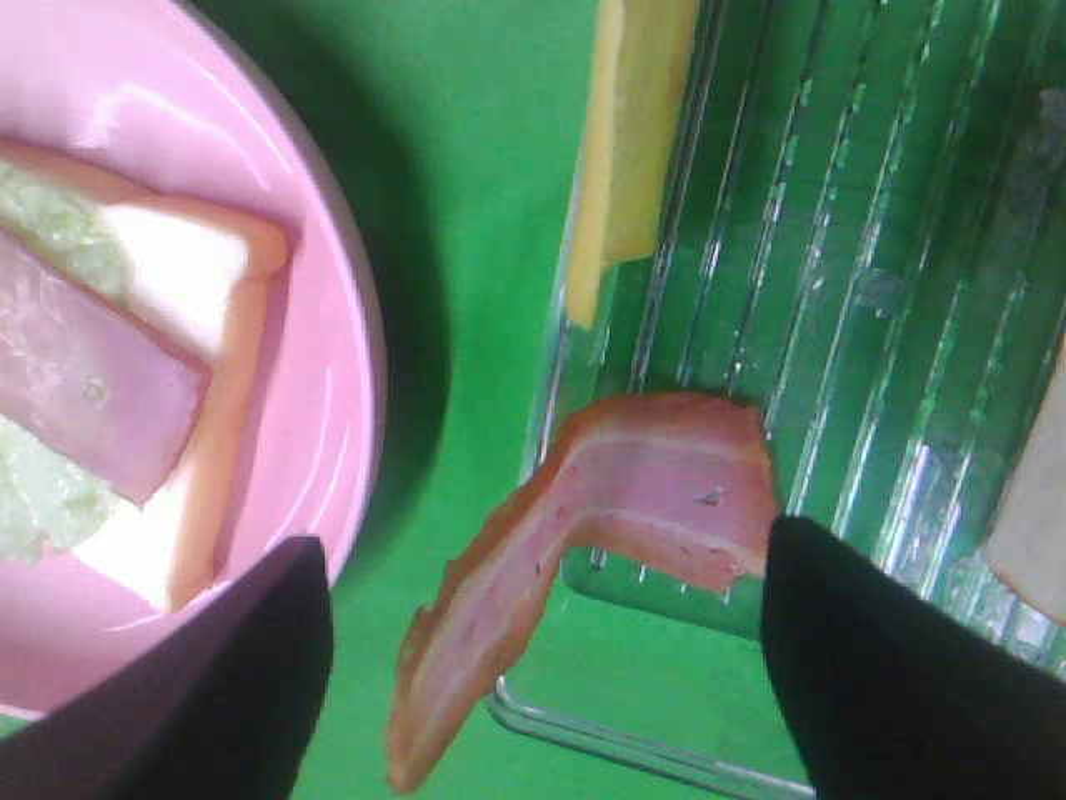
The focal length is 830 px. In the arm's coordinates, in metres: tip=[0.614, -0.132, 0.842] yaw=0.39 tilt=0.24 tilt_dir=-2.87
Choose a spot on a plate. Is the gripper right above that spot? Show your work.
Plate: at (130, 87)
Spot straight below the gripper: (615, 373)
Gap right in the picture ≈ -0.127 m
Gap up in the picture ≈ 0.064 m
Picture right, in the arm's axes = (cos(yaw), sin(yaw)) = (cos(0.39), sin(0.39)) = (0.925, 0.380)
Picture up, in the arm's axes = (-sin(yaw), cos(yaw)) = (-0.380, 0.925)
Move = gap right × picture right + gap up × picture up = -0.127 × (0.925, 0.380) + 0.064 × (-0.380, 0.925) = (-0.142, 0.011) m
Target = tip + move = (0.614, -0.132) + (-0.142, 0.011) = (0.472, -0.121) m
Length of the move = √((-0.142)² + 0.011²) = 0.142 m
Lined up (within 0.02 m)? 0.142 ≥ 0.02, so no
